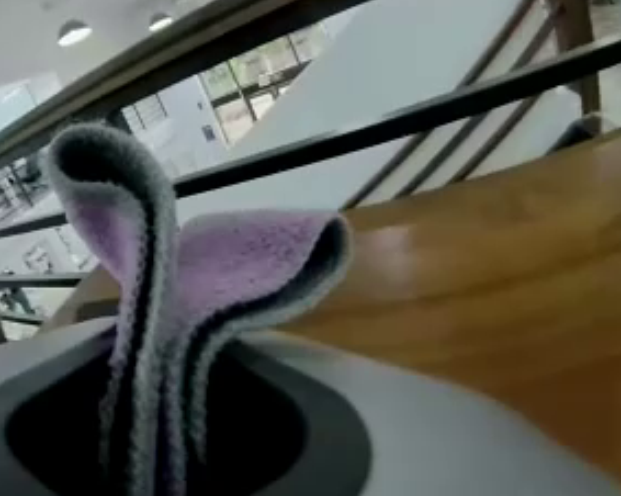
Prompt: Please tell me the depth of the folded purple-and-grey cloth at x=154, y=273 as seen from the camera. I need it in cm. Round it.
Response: 8cm

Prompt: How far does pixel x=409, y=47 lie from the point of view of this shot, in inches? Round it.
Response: 72in

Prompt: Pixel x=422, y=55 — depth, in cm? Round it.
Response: 185cm

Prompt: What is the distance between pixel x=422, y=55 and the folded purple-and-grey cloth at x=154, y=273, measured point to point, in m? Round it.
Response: 2.20m

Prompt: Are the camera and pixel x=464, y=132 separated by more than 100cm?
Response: yes

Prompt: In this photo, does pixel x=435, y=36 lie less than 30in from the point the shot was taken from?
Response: no

